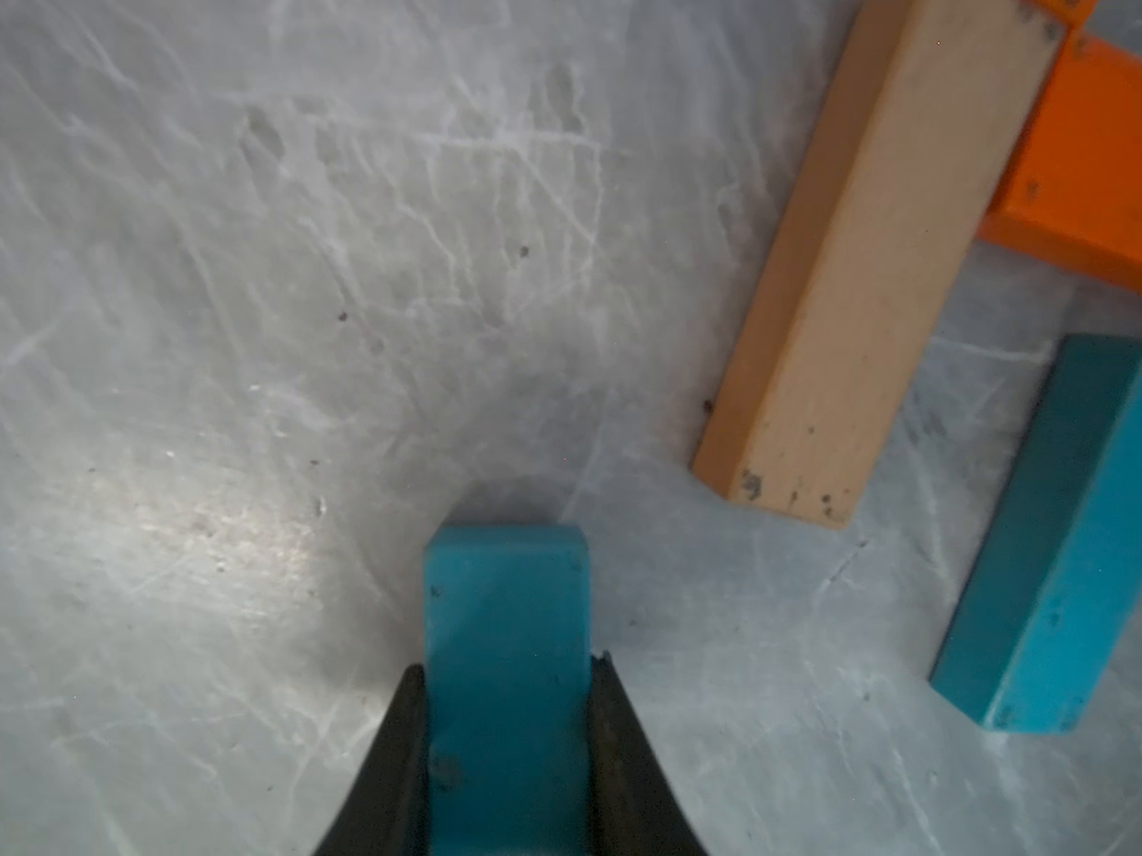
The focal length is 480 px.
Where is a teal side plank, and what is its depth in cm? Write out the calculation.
Location: (508, 593)
Edges: (427, 691), (588, 691)
Span in the image = 588 - 427 = 161 px
Actual span ≈ 2.8 cm
Depth = focal length * actual span / span in the image = 480 * 2.8 / 161 = 8.3 cm
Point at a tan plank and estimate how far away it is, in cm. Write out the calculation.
Location: (941, 73)
Edges: (784, 214), (953, 281)
Span in the image = sqrt((953 - 784)^2 + (281 - 214)^2) = 182 px
Actual span ≈ 3.3 cm
Depth = focal length * actual span / span in the image = 480 * 3.3 / 182 = 8.7 cm
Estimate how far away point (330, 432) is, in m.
0.09
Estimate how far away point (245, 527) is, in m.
0.09
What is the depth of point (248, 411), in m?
0.09
